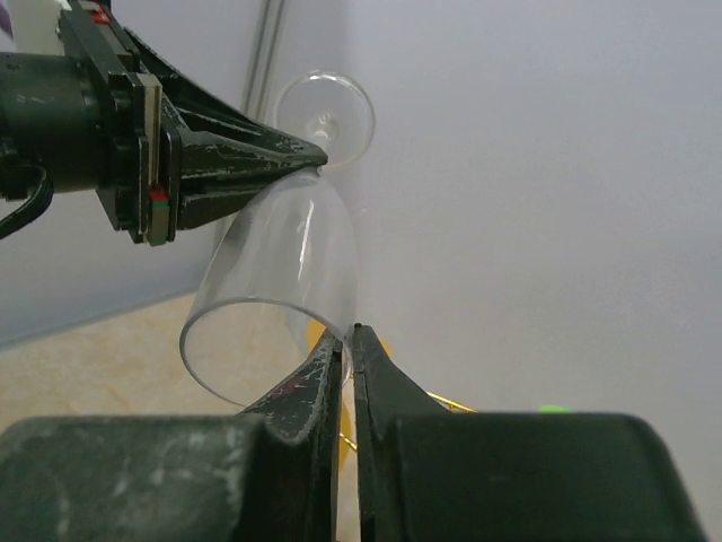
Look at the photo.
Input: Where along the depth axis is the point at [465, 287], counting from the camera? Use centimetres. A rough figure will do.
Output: The point at [465, 287] is at a depth of 66 centimeters.
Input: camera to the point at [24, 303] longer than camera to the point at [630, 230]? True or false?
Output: True.
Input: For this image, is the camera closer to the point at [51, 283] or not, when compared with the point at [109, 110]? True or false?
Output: False.
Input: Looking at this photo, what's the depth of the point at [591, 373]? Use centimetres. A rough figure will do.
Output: From the viewpoint of this photo, the point at [591, 373] is 59 centimeters away.
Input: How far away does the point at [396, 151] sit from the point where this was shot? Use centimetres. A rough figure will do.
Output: The point at [396, 151] appears at a camera distance of 67 centimeters.
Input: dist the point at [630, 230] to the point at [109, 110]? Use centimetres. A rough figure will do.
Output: The 3D distance between the point at [630, 230] and the point at [109, 110] comes to 55 centimeters.
